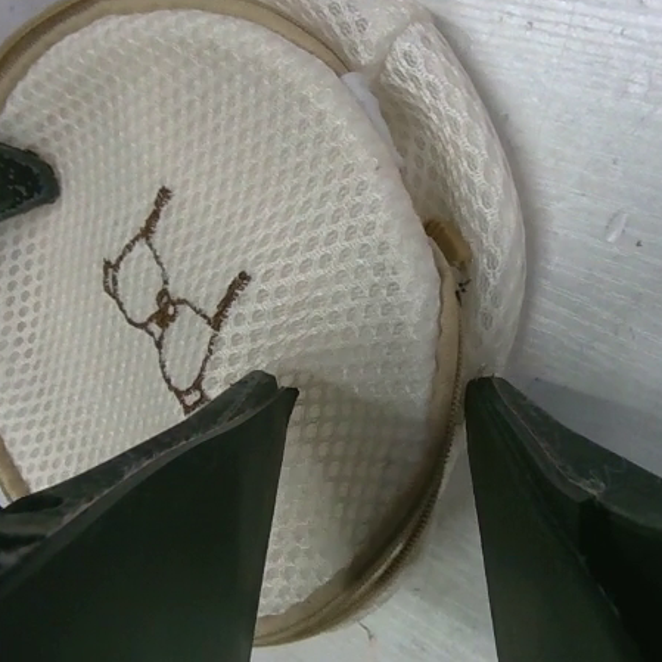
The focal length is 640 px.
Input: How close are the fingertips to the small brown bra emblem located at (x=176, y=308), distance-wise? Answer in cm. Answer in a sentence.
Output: The gap is 6.1 cm.
